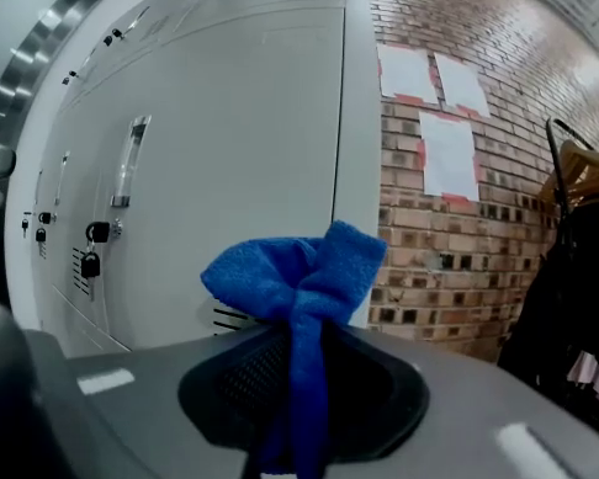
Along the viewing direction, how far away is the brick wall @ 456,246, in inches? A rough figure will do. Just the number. 19
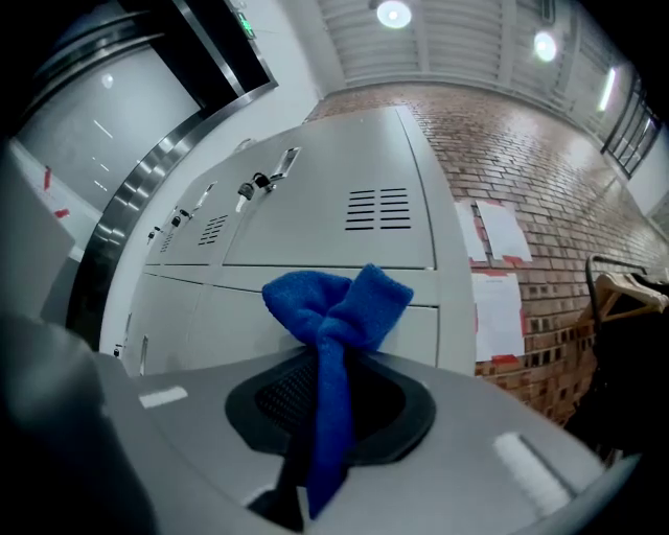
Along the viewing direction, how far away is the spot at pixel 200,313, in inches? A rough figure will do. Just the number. 7
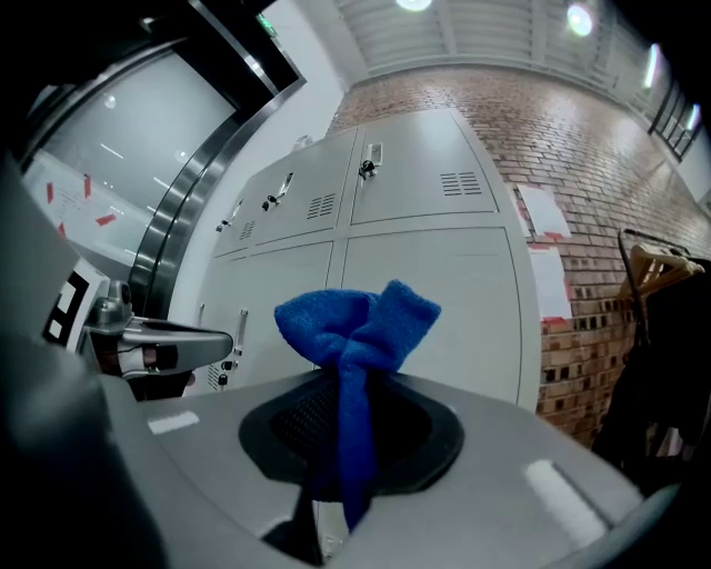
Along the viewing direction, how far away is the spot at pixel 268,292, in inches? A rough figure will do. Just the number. 13
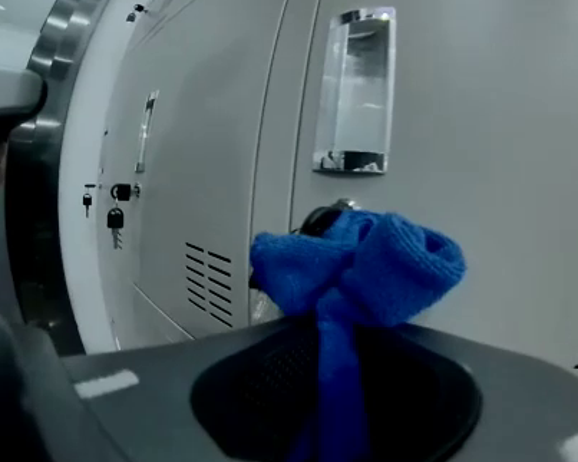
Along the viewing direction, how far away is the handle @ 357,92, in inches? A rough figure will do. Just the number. 4
